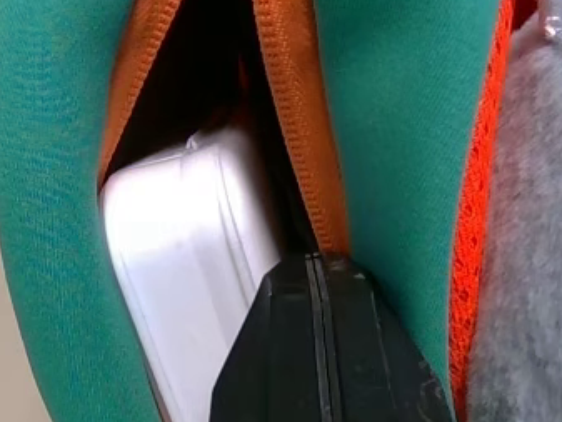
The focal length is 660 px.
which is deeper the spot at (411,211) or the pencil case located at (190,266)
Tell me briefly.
The pencil case located at (190,266), it's more distant.
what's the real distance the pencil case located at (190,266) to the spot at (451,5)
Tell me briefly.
Just about 7 centimeters.
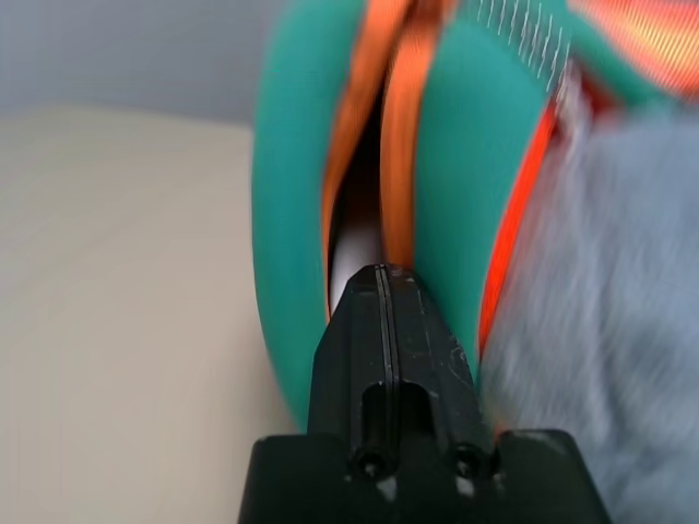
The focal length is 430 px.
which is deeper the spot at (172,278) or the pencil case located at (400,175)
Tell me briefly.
The spot at (172,278), it's more distant.
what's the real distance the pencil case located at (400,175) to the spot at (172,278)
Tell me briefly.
Just about 34 centimeters.
